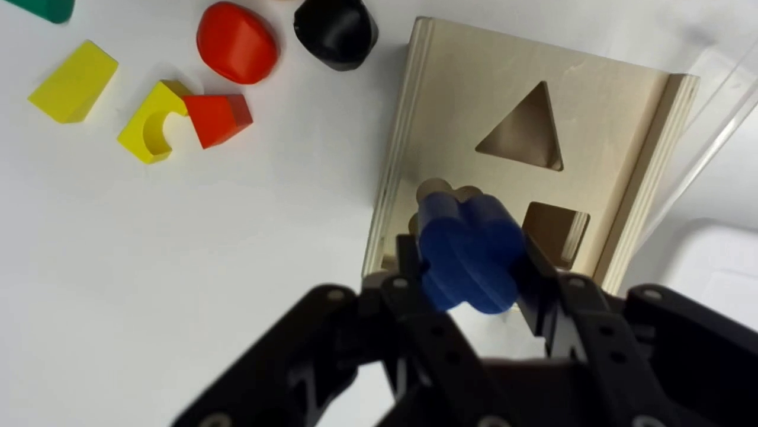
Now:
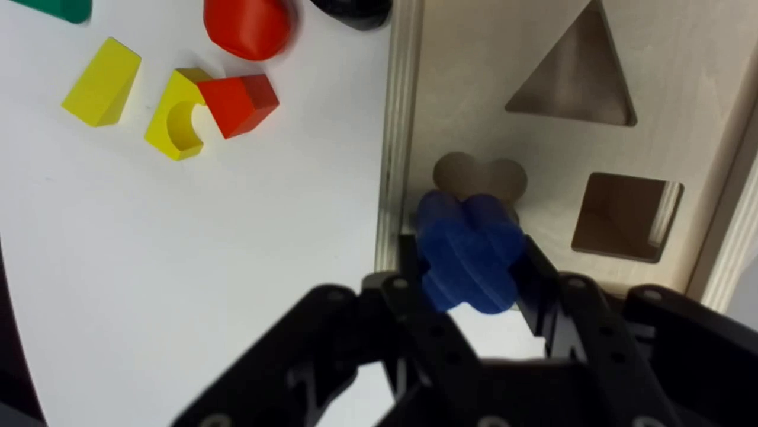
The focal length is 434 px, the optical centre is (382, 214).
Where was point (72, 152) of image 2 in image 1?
[25, 144]
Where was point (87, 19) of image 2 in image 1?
[67, 20]
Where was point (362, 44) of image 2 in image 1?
[335, 81]
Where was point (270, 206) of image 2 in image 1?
[232, 214]
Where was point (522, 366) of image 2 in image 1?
on the gripper
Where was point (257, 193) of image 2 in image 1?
[220, 202]
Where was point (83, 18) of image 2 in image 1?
[63, 19]
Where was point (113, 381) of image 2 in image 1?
[31, 386]
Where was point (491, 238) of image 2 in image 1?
moved
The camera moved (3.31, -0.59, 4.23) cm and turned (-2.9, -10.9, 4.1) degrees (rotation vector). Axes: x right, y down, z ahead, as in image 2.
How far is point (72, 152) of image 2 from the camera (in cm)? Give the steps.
In image 1: (25, 144)
Lens distortion: small
With the camera's turn undone = (25, 144) rotated by (2.9, 10.9, -4.1) degrees = (140, 151)
Shift in x = 140 - 72 = 68 px
Pixels from centre = 140 - 382 = -242 px
Depth = (focal length * move right - pixels from centre * move ahead) / shift = (434 * 3.31 - (-242) * 4.23) / 68 = (1436.54 - (-1023.66)) / 68 = 2460.2 / 68 = 36.2 cm
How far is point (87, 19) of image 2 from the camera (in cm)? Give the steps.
In image 1: (67, 20)
Lens distortion: small
With the camera's turn undone = (67, 20) rotated by (2.9, 10.9, -4.1) degrees = (162, 35)
Shift in x = 162 - 87 = 75 px
Pixels from centre = 162 - 382 = -220 px
Depth = (focal length * move right - pixels from centre * move ahead) / shift = (434 * 3.31 - (-220) * 4.23) / 75 = (1436.54 - (-930.6)) / 75 = 2367.14 / 75 = 31.6 cm
